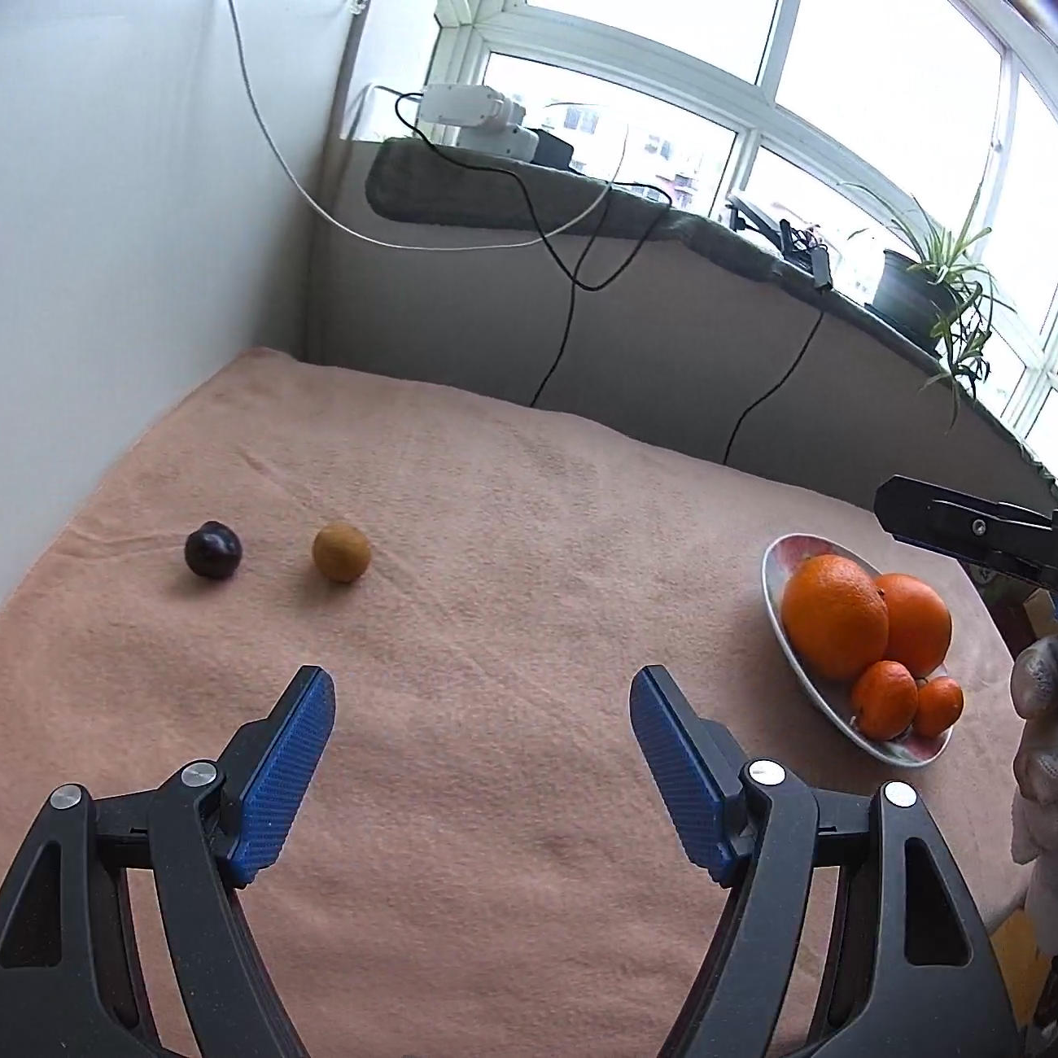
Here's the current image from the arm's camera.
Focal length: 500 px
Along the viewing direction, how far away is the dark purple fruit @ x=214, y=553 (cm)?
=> That's 20.2 cm.
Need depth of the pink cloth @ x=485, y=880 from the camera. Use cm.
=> The pink cloth @ x=485, y=880 sits about 14.1 cm away.
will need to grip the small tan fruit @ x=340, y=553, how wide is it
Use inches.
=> Maybe 1.1 in.
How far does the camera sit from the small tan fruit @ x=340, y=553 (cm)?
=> 21.6 cm, roughly.
